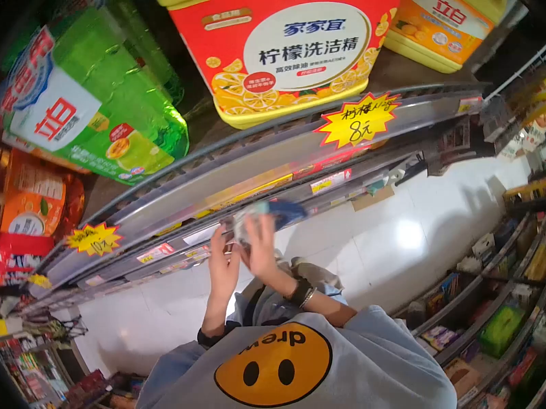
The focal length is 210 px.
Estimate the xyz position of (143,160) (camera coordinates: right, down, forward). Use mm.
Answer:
(-116, -40, 159)

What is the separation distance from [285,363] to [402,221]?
154.2 centimetres

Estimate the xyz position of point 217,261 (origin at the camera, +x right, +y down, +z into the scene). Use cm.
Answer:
(-10.6, 10.7, 37.5)

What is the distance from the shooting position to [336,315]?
36.1cm

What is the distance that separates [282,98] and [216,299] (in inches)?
13.73

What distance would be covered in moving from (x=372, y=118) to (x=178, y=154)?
0.208m

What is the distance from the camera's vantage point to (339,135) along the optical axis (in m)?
0.209

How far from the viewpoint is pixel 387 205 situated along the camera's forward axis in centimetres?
142.7

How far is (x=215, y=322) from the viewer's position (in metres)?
0.345

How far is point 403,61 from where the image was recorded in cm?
21.3

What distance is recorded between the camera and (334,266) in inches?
55.15

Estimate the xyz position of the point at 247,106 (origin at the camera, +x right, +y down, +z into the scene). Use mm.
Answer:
(-20, -75, 148)

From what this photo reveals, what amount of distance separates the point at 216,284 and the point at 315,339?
0.658ft

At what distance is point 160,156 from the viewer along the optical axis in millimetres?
173

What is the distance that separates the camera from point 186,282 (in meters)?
1.447

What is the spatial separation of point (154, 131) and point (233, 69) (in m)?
0.091

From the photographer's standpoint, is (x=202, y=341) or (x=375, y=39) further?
(x=202, y=341)

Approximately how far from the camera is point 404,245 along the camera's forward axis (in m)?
1.398

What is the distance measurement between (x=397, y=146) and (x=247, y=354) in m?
0.514
